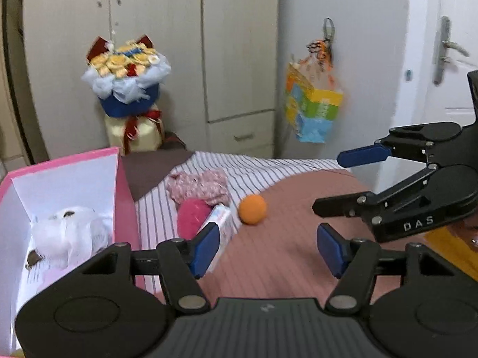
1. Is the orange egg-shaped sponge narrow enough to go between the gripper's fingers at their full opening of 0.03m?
no
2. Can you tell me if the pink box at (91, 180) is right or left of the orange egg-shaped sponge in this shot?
left
